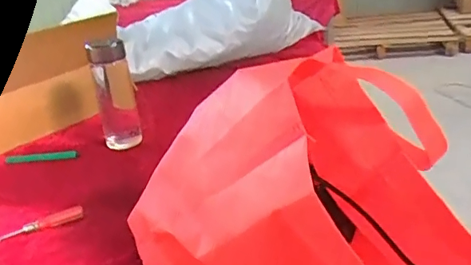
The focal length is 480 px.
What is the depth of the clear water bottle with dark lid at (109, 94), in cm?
90.5
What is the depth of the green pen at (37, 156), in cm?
90.3
